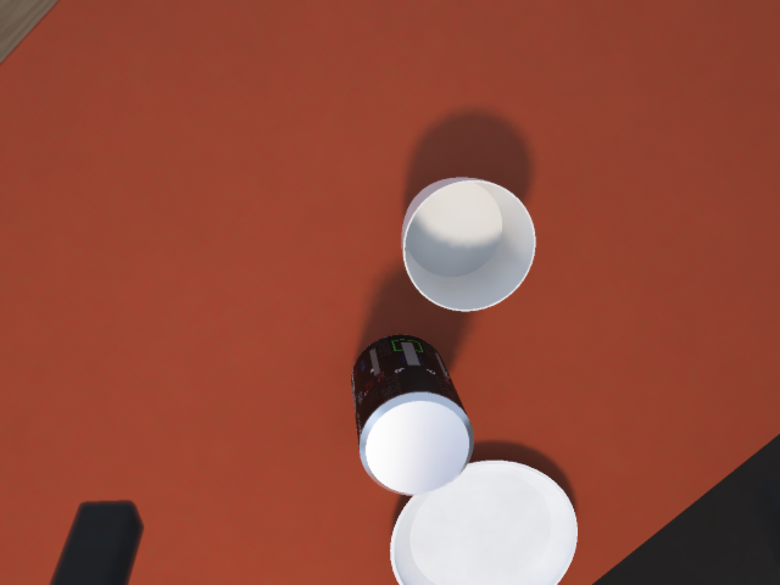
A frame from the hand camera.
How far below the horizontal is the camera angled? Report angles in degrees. 72
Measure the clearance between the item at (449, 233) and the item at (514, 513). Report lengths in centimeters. 15
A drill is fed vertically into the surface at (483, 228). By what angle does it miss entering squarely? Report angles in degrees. 0
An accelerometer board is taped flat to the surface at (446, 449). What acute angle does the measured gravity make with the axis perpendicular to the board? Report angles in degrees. 0
